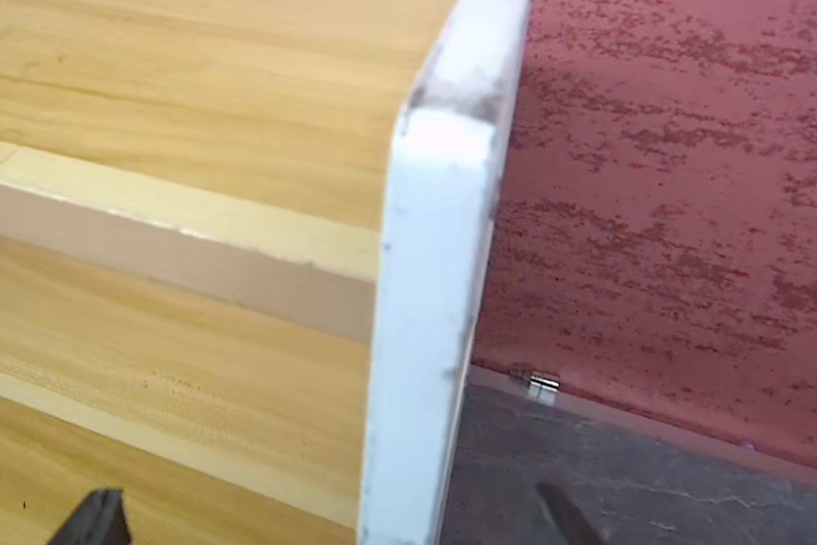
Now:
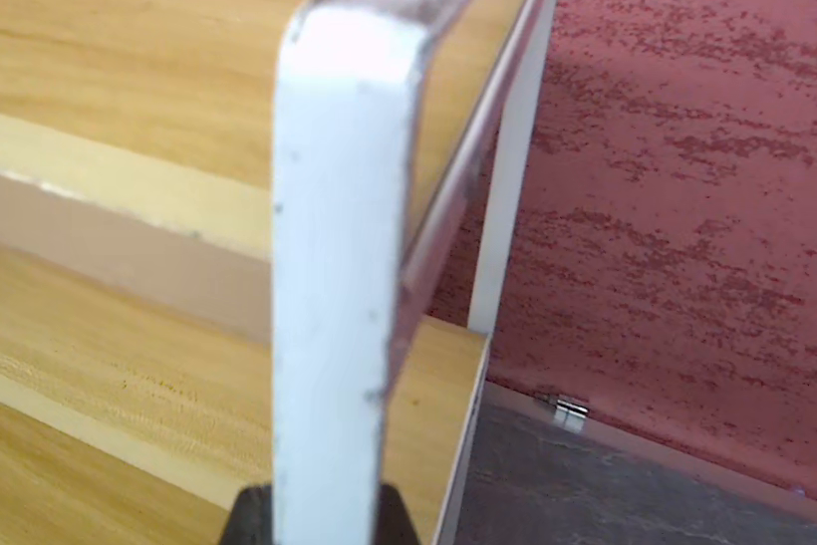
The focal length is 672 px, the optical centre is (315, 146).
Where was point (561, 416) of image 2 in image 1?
[535, 391]
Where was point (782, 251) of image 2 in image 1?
[728, 230]
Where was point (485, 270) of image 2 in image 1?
hidden
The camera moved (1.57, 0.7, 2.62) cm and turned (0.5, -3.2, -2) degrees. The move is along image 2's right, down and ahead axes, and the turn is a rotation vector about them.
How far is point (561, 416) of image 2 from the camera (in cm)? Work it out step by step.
Match in image 1: (535, 391)
Lens distortion: small, but non-square pixels can throw off triangulation
Depth ≈ 48.6 cm
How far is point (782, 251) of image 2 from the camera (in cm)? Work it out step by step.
Match in image 1: (728, 230)
Lens distortion: small
Without the rotation = (728, 230) rotated by (-0.5, 3.2, 2) degrees = (779, 255)
Parallax in y = 255 − 251 = 4 px, too small to triangulate
Depth ≈ 39.6 cm
